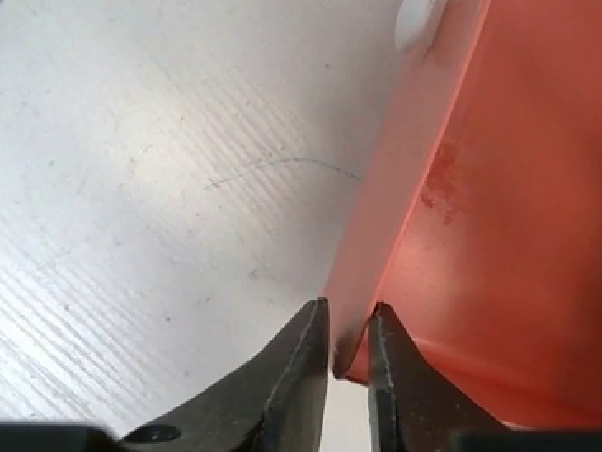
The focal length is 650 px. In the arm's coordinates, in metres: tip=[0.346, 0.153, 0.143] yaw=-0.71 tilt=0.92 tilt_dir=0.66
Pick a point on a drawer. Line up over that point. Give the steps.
Drawer: at (566, 190)
Going straight down, the gripper lands at: (347, 317)
Offset right in the picture ≈ 0.085 m
Offset up in the picture ≈ 0.036 m
Picture right, in the arm's axes = (cos(yaw), sin(yaw)) = (cos(-0.71), sin(-0.71)) = (0.758, -0.652)
Picture up, in the arm's axes = (-sin(yaw), cos(yaw)) = (0.652, 0.758)
Move = offset right × picture right + offset up × picture up = 0.085 × (0.758, -0.652) + 0.036 × (0.652, 0.758) = (0.088, -0.028) m
New position = tip + move = (0.346, 0.153) + (0.088, -0.028) = (0.434, 0.125) m
Length of the move = √(0.088² + (-0.028)²) = 0.092 m
Lined up to begin with (within 0.02 m)? 0.092 ≥ 0.02, so no
